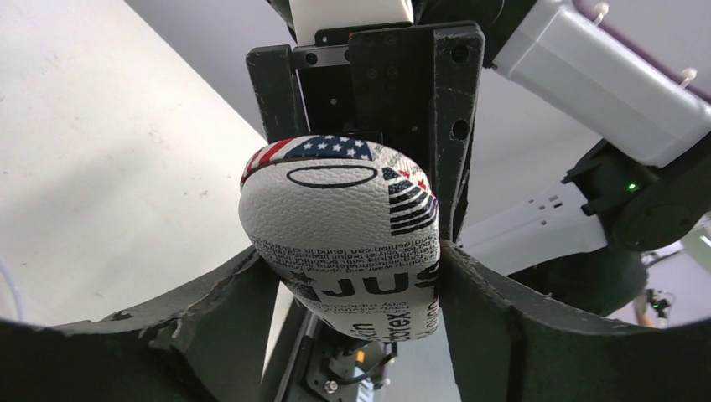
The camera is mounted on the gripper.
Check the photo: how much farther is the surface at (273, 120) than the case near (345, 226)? Around 7.7 cm deeper.
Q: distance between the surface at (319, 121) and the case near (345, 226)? I'd say 11.2 cm.
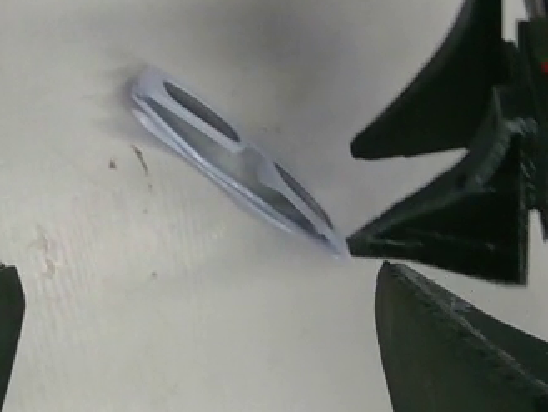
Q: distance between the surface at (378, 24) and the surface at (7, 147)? I'd say 25.3 cm.
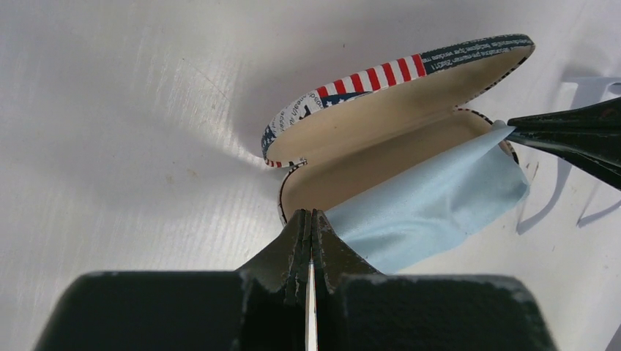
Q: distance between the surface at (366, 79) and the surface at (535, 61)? I'd say 19.7 cm.
